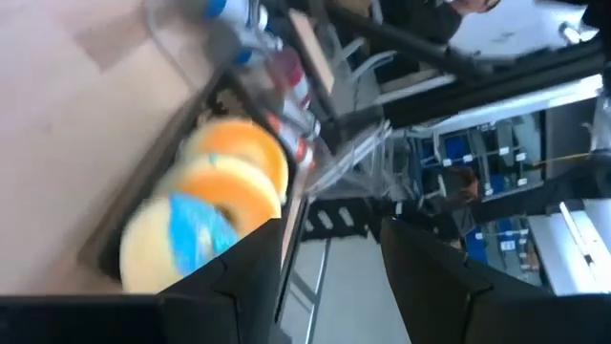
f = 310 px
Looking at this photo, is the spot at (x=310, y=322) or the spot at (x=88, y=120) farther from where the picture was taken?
The spot at (x=310, y=322)
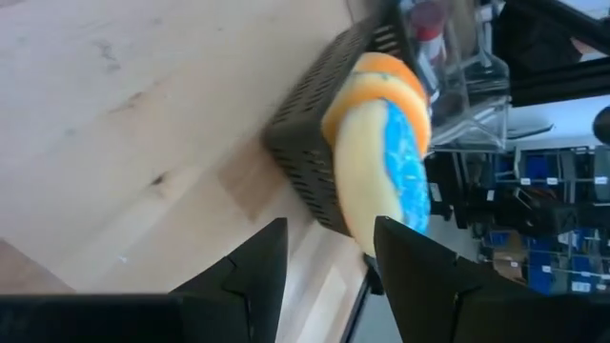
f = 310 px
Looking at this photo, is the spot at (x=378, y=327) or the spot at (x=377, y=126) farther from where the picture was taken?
The spot at (x=378, y=327)
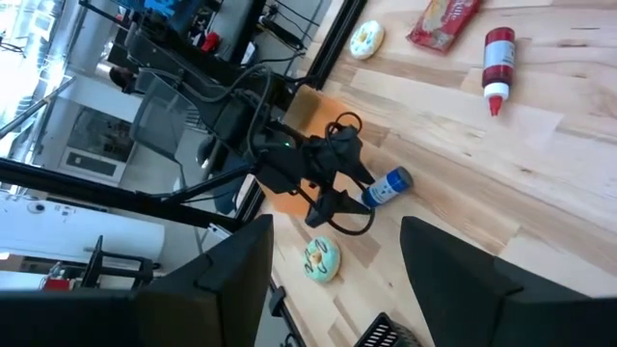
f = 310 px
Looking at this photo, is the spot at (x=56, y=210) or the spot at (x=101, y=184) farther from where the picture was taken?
The spot at (x=56, y=210)
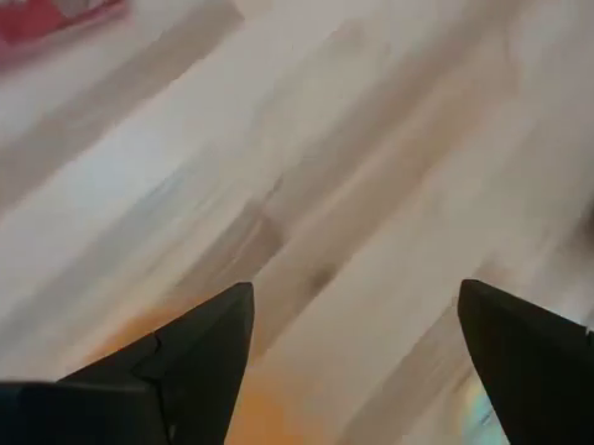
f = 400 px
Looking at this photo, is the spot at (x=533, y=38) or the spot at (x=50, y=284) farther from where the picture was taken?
The spot at (x=533, y=38)
